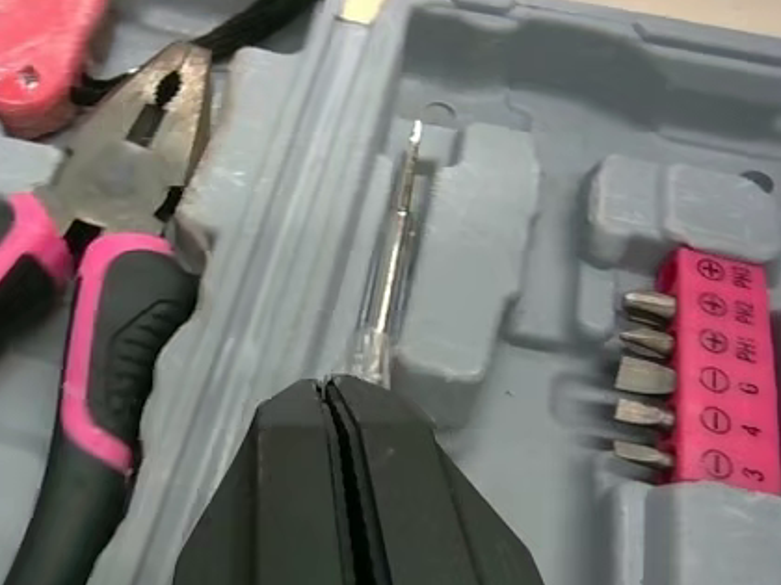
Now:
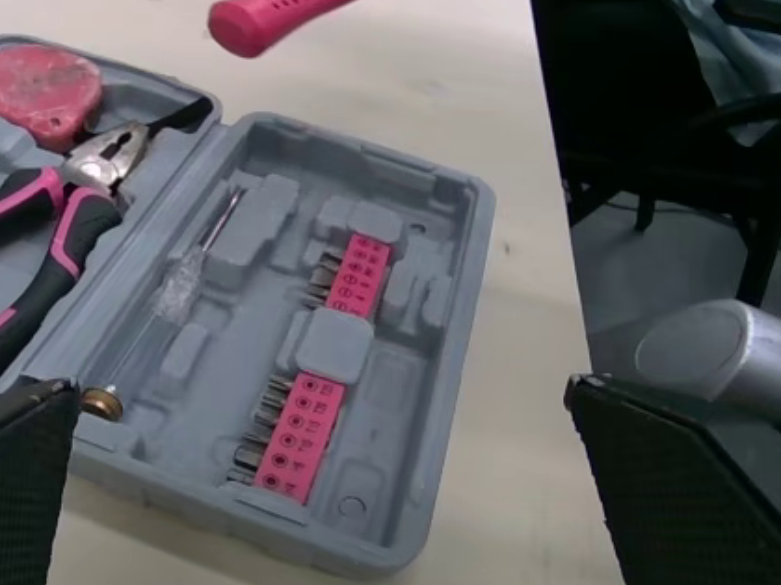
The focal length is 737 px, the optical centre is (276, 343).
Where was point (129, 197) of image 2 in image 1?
[203, 236]
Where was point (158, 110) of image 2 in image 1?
[221, 3]
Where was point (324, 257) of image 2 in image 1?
[629, 314]
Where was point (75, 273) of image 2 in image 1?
[125, 465]
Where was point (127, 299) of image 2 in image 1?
hidden
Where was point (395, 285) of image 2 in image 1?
out of view
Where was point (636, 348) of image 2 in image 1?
out of view
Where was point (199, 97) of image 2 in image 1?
out of view
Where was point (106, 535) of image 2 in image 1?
out of view
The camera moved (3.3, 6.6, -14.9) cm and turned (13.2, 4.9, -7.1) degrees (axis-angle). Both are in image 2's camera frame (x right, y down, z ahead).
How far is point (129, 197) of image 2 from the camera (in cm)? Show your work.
In image 1: (203, 236)
Lens distortion: small
Corrected for the turn = (203, 236) rotated by (-13.2, -4.9, 7.1) degrees = (143, 394)
Disparity in y = 394 − 197 = 197 px
Pixels from centre = 394 − 343 = 51 px
Depth = (focal length × move down − pixels from centre × move ahead) / disparity = (737 × 6.6 − 51 × (-14.9)) / 197 = (4864.2 − (-759.9)) / 197 = 5624.1 / 197 = 28.5 cm
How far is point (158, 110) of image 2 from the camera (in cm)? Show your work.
In image 1: (221, 3)
Lens distortion: small
Corrected for the turn = (221, 3) rotated by (-13.2, -4.9, 7.1) degrees = (193, 183)
Disparity in y = 183 − 110 = 73 px
Pixels from centre = 183 − 343 = -160 px
Depth = (focal length × move down − pixels from centre × move ahead) / disparity = (737 × 6.6 − (-160) × (-14.9)) / 73 = (4864.2 − 2384) / 73 = 2480.2 / 73 = 34.0 cm
